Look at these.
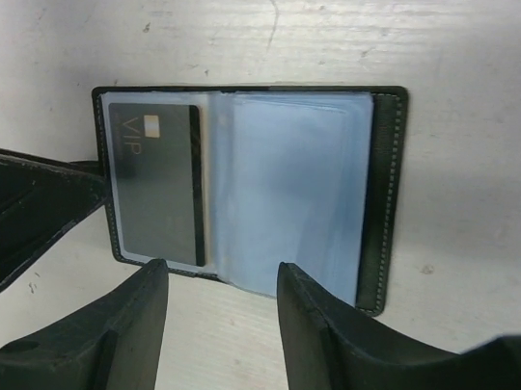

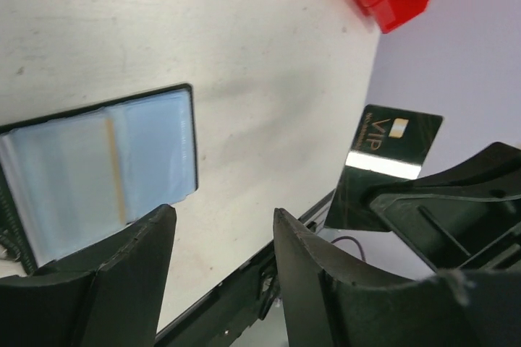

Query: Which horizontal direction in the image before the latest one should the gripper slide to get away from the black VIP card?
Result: Right
